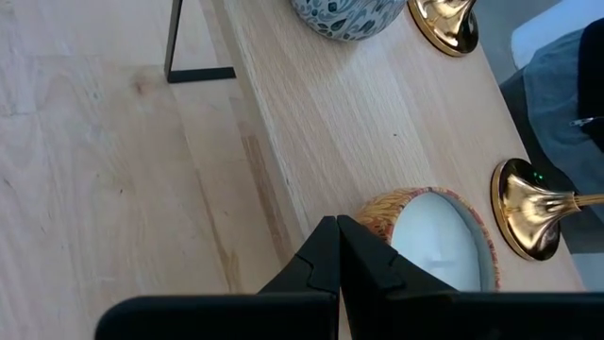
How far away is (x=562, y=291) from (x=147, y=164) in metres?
0.311

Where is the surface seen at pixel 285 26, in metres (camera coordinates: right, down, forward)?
(-0.009, -0.070, 0.146)

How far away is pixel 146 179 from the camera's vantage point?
0.777 feet

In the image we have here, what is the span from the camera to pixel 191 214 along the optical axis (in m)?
0.245

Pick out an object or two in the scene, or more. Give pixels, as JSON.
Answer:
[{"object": "blue-patterned candle", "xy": [349, 14]}]

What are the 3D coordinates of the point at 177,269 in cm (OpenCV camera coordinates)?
(-9.6, 7.4, 23.2)

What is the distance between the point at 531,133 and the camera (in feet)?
2.024

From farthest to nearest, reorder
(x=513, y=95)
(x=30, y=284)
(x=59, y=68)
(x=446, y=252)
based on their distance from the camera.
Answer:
(x=513, y=95) > (x=59, y=68) > (x=30, y=284) > (x=446, y=252)

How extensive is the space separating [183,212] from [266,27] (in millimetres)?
163

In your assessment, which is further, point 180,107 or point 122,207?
point 180,107

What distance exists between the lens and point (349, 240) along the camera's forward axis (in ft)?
0.277

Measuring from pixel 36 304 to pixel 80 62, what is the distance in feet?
0.573

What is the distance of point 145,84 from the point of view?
25.4 cm

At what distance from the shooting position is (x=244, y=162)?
0.911ft

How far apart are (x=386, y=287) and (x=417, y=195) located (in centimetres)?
6.0

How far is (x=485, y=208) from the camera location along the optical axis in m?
0.184

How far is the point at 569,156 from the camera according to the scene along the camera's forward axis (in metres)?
0.571

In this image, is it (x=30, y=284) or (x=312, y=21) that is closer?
(x=312, y=21)
